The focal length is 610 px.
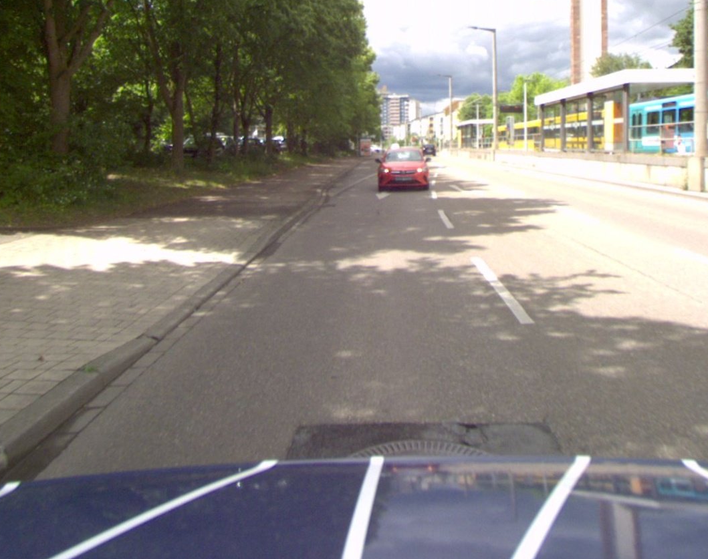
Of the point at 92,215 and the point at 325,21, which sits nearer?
the point at 92,215

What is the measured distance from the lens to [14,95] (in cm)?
1242

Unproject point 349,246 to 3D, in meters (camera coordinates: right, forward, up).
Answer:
(-0.05, 10.28, 0.59)

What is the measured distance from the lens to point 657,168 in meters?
16.9

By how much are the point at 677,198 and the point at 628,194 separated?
1847mm

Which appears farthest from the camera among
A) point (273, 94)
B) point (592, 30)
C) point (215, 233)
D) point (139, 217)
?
point (592, 30)

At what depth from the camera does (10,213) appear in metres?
11.1

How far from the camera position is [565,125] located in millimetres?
25559

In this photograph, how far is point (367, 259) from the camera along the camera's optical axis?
894 cm

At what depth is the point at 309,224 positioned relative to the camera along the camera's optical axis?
43.1 ft

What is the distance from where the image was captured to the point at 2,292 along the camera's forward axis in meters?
6.89

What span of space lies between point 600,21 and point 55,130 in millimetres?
74440

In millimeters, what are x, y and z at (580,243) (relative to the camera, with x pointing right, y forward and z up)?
(3549, 9450, 580)

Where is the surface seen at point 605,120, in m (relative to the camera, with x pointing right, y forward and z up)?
(9.08, 20.88, 5.68)

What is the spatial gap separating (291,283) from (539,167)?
23775mm

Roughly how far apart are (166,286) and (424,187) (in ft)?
48.7

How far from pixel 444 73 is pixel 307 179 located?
48109mm

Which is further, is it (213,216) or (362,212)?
(362,212)

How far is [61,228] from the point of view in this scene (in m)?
10.6

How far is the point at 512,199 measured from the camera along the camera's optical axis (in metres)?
16.3

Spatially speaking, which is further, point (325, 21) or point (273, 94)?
point (273, 94)

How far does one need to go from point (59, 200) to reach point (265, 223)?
3.99 metres

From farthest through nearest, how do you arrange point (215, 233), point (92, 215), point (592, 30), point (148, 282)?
point (592, 30) > point (92, 215) > point (215, 233) > point (148, 282)
